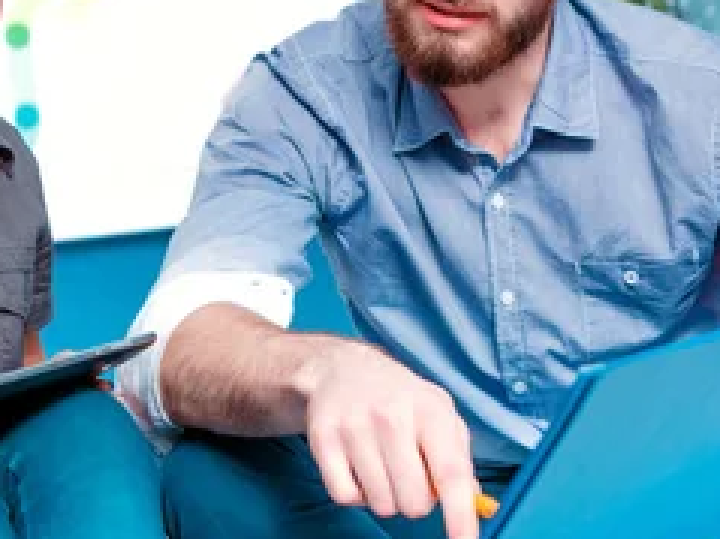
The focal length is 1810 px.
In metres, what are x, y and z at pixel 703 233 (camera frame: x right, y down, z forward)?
(0.34, -0.04, 1.78)

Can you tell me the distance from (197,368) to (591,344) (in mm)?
466

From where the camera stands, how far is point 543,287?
70.6 inches

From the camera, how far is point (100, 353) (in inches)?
57.4

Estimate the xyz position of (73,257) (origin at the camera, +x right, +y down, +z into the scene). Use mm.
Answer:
(-818, -35, 5195)

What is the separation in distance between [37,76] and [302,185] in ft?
11.5

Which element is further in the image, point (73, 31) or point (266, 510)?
point (73, 31)

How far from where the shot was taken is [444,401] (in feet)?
3.67

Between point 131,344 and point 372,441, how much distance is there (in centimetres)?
42

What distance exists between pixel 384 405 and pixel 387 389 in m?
0.01

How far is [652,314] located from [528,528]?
85 cm

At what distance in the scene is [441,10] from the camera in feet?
5.64

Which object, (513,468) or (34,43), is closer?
(513,468)

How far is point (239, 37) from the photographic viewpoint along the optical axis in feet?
17.1

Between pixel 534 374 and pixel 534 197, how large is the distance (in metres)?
0.18

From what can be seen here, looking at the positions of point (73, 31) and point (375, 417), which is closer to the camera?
point (375, 417)

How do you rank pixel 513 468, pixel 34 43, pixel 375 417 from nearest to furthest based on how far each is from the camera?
pixel 375 417
pixel 513 468
pixel 34 43

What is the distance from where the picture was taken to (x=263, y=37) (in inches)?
205

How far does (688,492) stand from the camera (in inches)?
43.5

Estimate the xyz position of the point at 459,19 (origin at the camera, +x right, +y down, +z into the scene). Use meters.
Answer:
(0.09, -0.24, 1.72)

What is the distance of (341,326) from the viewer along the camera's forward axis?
4.63m

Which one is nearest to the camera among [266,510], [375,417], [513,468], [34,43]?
[375,417]

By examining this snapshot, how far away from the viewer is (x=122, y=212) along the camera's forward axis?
5.15 meters
